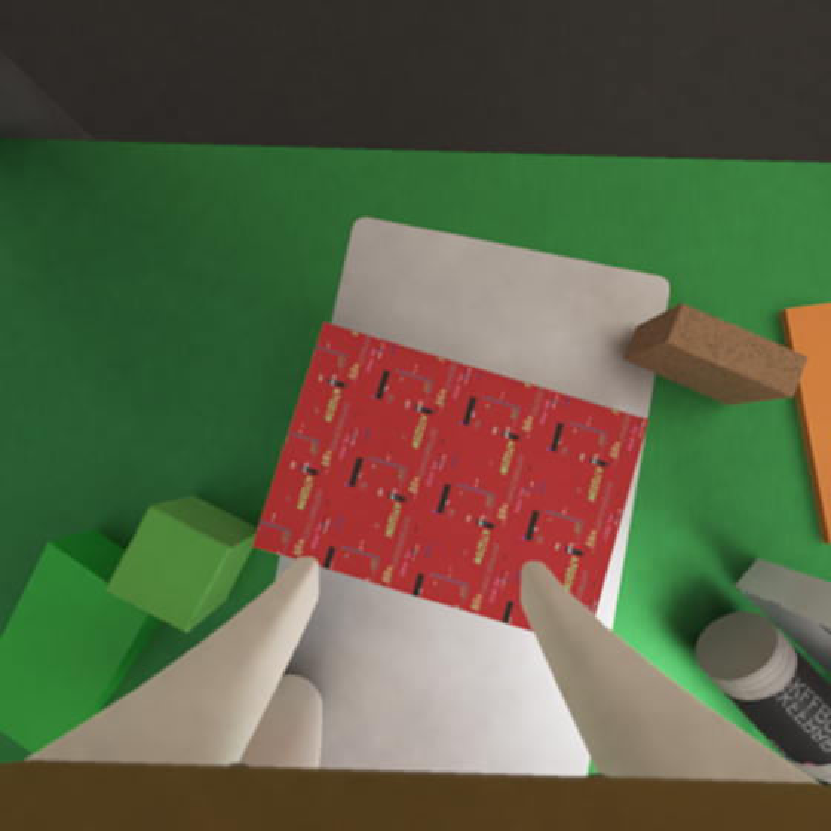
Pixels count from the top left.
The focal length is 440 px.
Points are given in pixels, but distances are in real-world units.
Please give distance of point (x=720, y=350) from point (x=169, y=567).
0.326m
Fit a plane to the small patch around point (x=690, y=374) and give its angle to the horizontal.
90 deg
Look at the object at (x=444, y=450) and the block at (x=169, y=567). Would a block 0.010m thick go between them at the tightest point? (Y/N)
N
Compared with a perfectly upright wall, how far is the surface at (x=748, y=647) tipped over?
0 deg
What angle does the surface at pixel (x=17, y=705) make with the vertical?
75 deg
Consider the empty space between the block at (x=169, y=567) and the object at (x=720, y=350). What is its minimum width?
0.266m
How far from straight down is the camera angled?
4 deg
